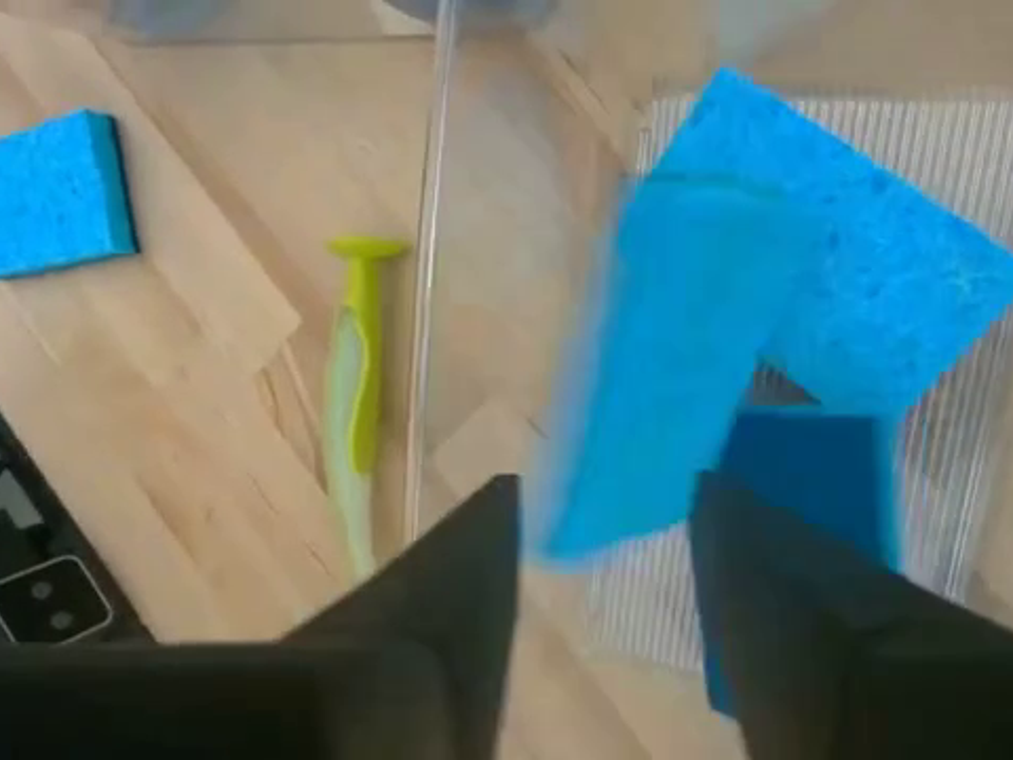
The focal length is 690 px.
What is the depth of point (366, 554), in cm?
28.2
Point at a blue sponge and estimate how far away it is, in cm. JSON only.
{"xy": [36, 180], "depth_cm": 31.8}
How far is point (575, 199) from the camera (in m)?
0.241
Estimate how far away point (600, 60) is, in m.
0.231
